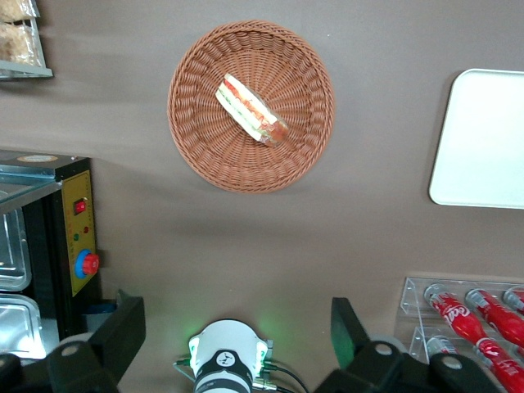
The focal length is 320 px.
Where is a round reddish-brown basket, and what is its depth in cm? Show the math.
Position in the image: (196, 147)
Edge pixels: (250, 20), (250, 192)
Apparent size = 192 - 20 = 172 px
Physical size ≈ 29.3 cm
Distance = focal length · physical size / apparent size = 320 · 29.3 / 172 = 54.5 cm
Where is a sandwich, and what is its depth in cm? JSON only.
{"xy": [250, 111], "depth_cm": 50.9}
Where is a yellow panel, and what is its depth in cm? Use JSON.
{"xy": [79, 237], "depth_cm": 60.3}
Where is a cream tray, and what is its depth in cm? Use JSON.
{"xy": [483, 138], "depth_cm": 62.8}
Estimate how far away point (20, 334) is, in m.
0.60
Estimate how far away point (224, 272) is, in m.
0.72
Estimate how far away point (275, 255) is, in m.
0.70
